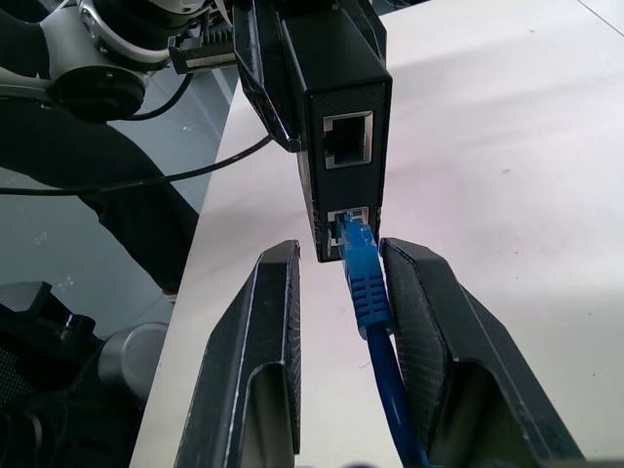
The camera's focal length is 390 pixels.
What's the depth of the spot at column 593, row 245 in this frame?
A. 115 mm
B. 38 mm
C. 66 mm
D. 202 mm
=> D
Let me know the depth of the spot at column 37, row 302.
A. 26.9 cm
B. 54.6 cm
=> B
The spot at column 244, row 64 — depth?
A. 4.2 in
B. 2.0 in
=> A
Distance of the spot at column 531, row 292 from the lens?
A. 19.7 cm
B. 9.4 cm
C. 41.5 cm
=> A
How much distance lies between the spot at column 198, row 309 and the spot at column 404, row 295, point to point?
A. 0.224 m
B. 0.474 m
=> A
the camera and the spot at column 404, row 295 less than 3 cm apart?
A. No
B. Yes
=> A
